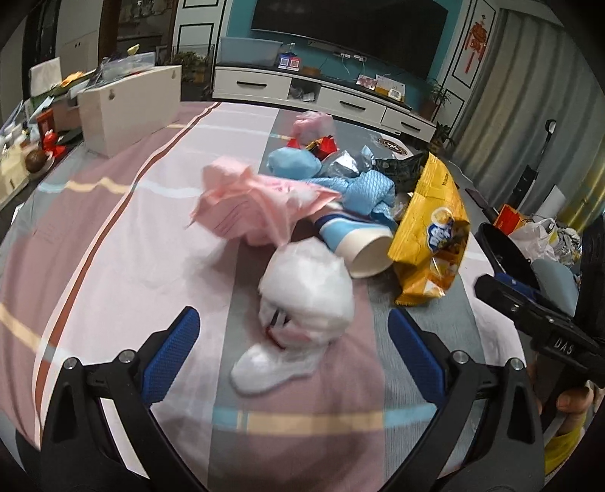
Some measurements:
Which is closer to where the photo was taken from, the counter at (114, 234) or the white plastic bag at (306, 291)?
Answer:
the white plastic bag
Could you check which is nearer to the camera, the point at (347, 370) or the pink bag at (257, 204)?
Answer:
the pink bag at (257, 204)
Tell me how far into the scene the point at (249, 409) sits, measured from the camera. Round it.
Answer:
12 centimeters
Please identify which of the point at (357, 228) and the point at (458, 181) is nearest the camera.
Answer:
the point at (357, 228)
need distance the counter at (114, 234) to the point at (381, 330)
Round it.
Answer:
26 centimeters
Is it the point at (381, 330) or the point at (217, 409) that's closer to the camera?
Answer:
the point at (217, 409)
